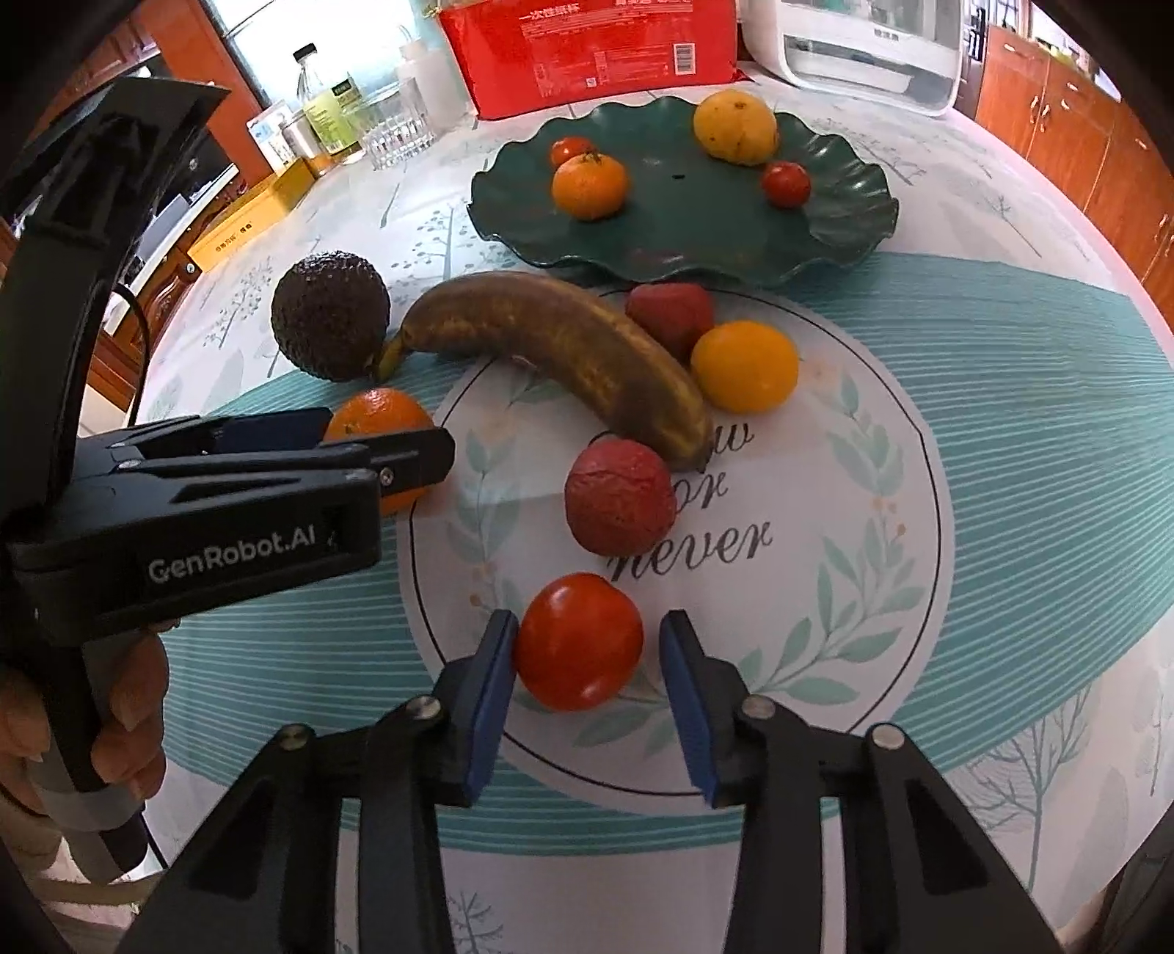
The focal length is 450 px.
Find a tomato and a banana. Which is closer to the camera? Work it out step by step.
Tomato: pixel (580, 637), depth ≈ 10.7 cm
Banana: pixel (572, 336), depth ≈ 13.8 cm
Depths: 10.7 < 13.8
Closer to the camera: tomato
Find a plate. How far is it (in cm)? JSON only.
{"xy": [695, 213], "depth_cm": 19.4}
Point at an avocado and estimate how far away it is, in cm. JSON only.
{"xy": [332, 306], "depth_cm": 15.7}
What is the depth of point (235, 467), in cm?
7.4
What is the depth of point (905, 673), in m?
0.108
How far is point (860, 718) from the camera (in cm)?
10.7
